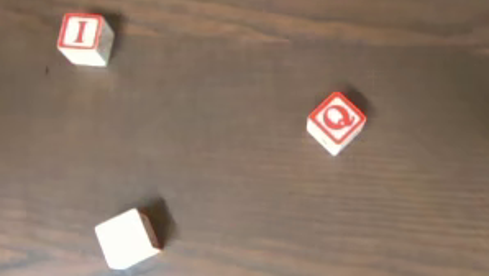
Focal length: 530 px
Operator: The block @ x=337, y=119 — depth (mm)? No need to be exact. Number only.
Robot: 373
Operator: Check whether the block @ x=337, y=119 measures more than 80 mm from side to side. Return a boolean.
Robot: false
